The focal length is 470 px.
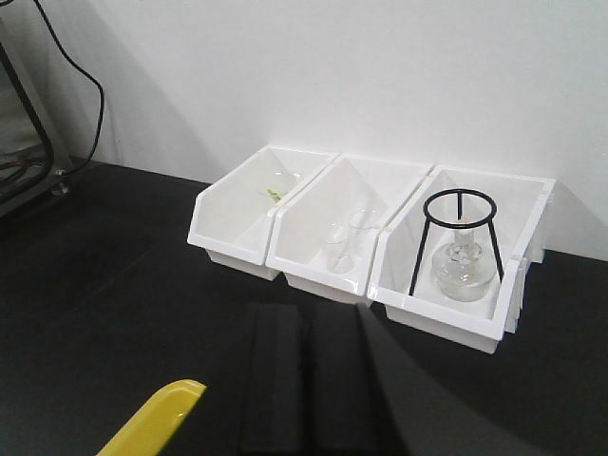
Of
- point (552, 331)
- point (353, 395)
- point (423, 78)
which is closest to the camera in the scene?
point (353, 395)

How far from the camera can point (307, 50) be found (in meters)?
0.695

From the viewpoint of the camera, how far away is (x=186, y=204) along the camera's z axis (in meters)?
0.947

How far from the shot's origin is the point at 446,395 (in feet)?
0.260

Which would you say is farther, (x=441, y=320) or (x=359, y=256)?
(x=359, y=256)

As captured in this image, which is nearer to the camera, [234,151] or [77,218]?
[234,151]

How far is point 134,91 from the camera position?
97.9 centimetres

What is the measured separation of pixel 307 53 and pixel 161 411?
0.517 metres

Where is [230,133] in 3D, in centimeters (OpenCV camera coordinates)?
(-13.9, -15.1, 88.7)

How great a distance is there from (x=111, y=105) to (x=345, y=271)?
2.274 ft

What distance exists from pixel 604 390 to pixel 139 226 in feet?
2.538

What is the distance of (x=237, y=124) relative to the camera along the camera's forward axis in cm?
86.3

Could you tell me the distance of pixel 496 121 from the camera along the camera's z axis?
59.7 cm

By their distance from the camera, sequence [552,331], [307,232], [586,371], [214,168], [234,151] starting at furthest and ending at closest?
[214,168] > [234,151] > [307,232] > [552,331] > [586,371]

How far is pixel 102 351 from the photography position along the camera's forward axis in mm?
640

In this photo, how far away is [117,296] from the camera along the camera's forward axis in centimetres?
73.5

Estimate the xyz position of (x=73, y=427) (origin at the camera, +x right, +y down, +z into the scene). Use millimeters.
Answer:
(-267, 249, 546)

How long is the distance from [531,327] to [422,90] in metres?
0.326

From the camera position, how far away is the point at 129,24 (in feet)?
2.872

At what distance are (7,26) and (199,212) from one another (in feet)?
2.528

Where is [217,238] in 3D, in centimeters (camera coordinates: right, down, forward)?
(-14.1, 4.3, 75.9)

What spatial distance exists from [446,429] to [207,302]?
25.42 inches

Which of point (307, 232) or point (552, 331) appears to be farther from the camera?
point (307, 232)
